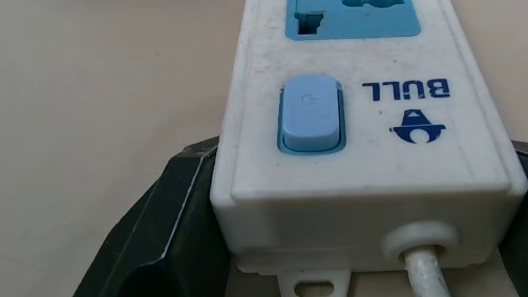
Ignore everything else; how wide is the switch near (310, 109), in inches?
0.4 inches.
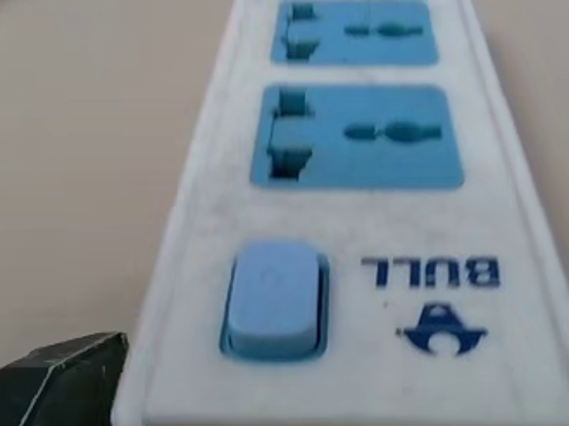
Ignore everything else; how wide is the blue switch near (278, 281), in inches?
0.4 inches.
